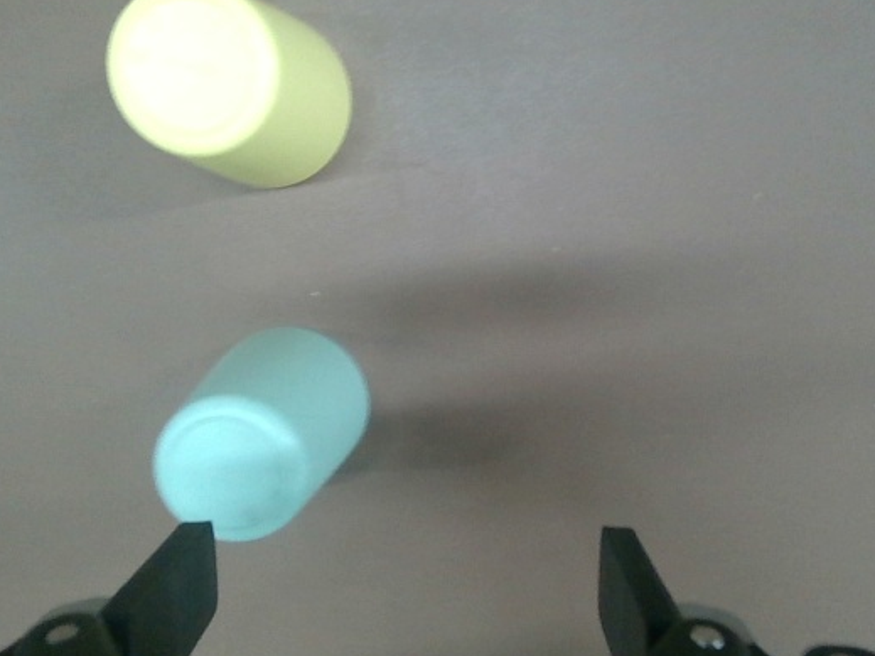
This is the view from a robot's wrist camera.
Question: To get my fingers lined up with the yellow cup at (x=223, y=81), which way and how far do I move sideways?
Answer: 65 mm to the left

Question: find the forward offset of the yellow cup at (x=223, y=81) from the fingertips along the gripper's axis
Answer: About 62 mm

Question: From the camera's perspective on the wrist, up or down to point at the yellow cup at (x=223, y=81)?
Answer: Up

